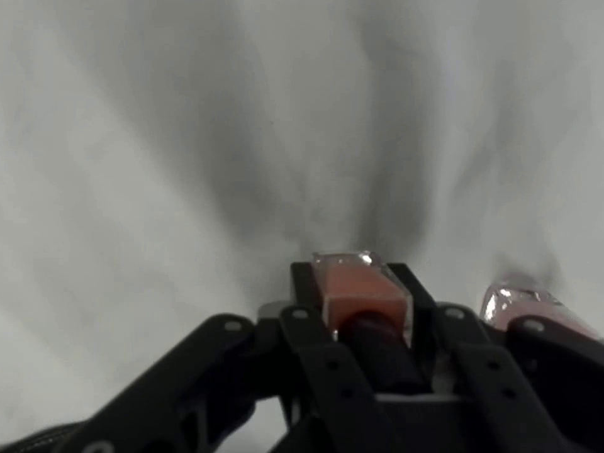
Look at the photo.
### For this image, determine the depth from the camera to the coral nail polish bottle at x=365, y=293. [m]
Depth: 0.15 m.

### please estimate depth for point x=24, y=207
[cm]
I'd say 19 cm.

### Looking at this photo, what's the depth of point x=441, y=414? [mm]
Close to 94 mm.

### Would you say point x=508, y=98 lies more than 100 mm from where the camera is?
Yes.

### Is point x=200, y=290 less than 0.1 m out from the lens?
No.

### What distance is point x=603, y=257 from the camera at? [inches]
Roughly 8 in.

